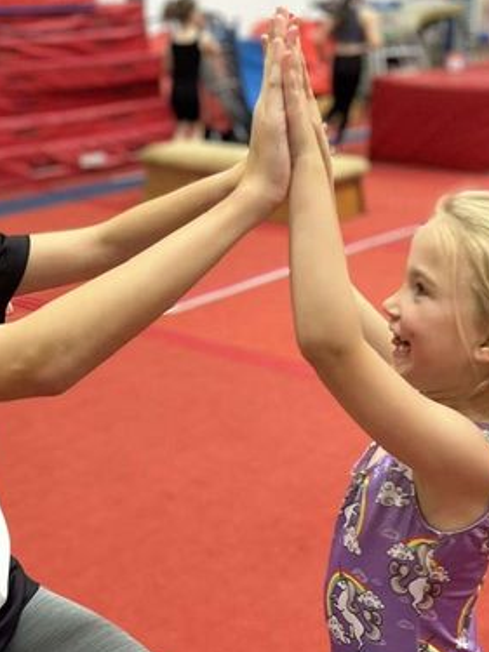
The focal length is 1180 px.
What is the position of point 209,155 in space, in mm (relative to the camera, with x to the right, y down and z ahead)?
(-212, -1013, 7046)

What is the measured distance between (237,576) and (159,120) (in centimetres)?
683

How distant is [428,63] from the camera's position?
516 inches

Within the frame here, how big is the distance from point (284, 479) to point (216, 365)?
1085 mm

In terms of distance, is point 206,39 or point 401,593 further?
point 206,39

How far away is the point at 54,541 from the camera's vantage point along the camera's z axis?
10.5 ft

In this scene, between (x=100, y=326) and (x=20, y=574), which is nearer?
(x=100, y=326)

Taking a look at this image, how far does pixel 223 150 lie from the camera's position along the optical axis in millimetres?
7143

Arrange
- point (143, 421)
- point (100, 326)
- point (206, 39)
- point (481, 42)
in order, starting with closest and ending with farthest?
point (100, 326) < point (143, 421) < point (206, 39) < point (481, 42)

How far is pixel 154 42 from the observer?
978cm

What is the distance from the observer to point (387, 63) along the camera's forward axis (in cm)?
1284

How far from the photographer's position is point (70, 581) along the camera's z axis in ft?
9.87

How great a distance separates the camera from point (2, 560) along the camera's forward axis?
1.56 m

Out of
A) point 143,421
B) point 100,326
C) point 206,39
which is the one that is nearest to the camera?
point 100,326

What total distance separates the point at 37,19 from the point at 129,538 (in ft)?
21.0

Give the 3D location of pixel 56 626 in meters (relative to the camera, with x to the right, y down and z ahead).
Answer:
(-0.26, 0.41, 1.59)

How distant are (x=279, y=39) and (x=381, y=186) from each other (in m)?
7.12

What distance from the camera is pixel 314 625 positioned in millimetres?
2837

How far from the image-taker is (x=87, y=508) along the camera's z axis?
11.2 feet

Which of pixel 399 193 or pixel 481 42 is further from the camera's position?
pixel 481 42

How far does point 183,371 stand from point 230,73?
4989 mm

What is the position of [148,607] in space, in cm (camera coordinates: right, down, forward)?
(-24, 70, 288)

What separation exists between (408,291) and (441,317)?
0.06 meters
